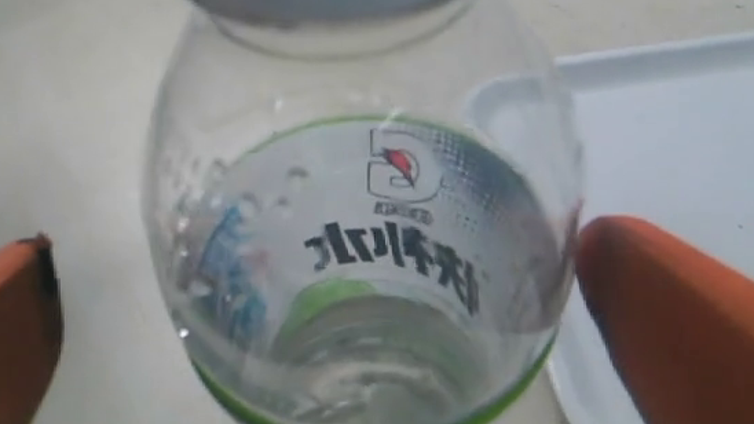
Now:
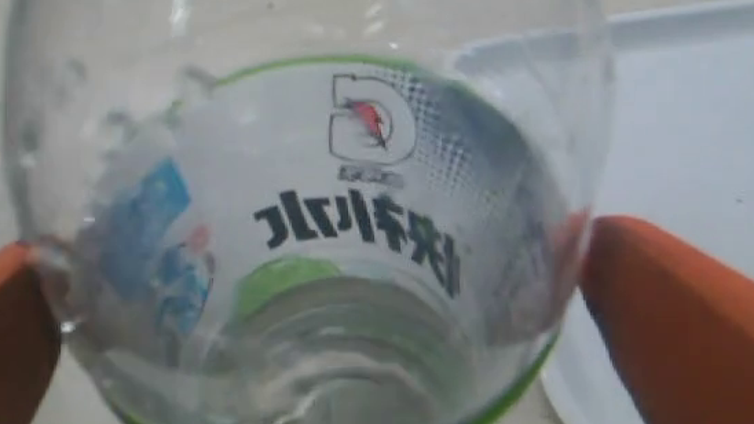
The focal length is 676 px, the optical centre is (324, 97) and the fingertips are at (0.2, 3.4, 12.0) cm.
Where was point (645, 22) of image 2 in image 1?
[653, 55]
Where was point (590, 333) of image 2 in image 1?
[592, 336]
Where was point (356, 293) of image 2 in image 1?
[389, 310]
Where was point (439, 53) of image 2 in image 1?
[455, 113]
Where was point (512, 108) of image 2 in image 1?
[516, 157]
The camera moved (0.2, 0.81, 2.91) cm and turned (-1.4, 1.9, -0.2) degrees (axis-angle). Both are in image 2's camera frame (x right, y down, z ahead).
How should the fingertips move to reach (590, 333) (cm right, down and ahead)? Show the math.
Same point in image 1: (592, 336)
Lens distortion: small
Without the rotation = (592, 336) rotated by (1.4, -1.9, 0.2) degrees = (564, 316)
Disparity in x = 564 - 590 = -26 px
Pixels from centre = 564 - 324 = 240 px
Depth = (focal length * move right - pixels from centre * move ahead) / disparity = (676 * 0.2 - 240 * 2.91) / (-26) = (135.2 - 698.4) / (-26) = -563.2 / (-26) = 21.7 cm
Right of the camera = (x - centre x) * depth / focal length = (590 - 324) * 21.7 / 676 = 8.5 cm
Down from the camera = (y - centre y) * depth / focal length = (333 - 97) * 21.7 / 676 = 7.6 cm
From the fingertips = (right, down, depth) - fingertips = (8.5, 7.6, 21.7) - (0.2, 3.4, 12.0) = (8.3, 4.2, 9.7) cm
Would closing now pinch that exact spot? no
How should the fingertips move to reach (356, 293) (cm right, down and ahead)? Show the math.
Same point in image 1: (389, 310)
Lens distortion: small
Without the rotation = (389, 310) rotated by (1.4, -1.9, 0.2) degrees = (365, 292)
Disparity in x = 365 - 356 = 9 px, too small to triangulate
Estimated depth: about 13.0 cm
Right of the camera = (x - centre x) * depth / focal length = (356 - 324) * 13.0 / 676 = 0.6 cm
Down from the camera = (y - centre y) * depth / focal length = (293 - 97) * 13.0 / 676 = 3.8 cm
From the fingertips = (right, down, depth) - fingertips = (0.6, 3.8, 13.0) - (0.2, 3.4, 12.0) = (0.4, 0.4, 1.0) cm
Would closing now pinch that exact spot? maybe
